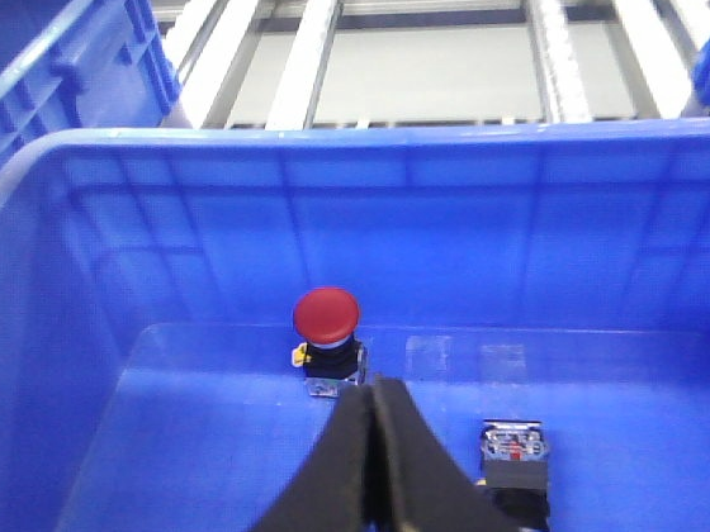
[INFO] distance from camera to the box at pixel (x=468, y=223): 33.9 cm
[INFO] deeper of the point at (x=611, y=227) and the point at (x=124, y=69): The point at (x=124, y=69)
[INFO] measured depth of the red button at pixel (x=326, y=313): 33.8 cm
[INFO] farther of the point at (x=320, y=48) and the point at (x=666, y=275): The point at (x=320, y=48)
[INFO] the point at (x=123, y=126) depth from viewpoint: 53.0 cm
[INFO] depth to the point at (x=465, y=259): 35.9 cm
[INFO] distance camera to the point at (x=74, y=152): 33.4 cm
[INFO] the box at pixel (x=468, y=223)–the red button at pixel (x=326, y=313) distance: 9.2 cm
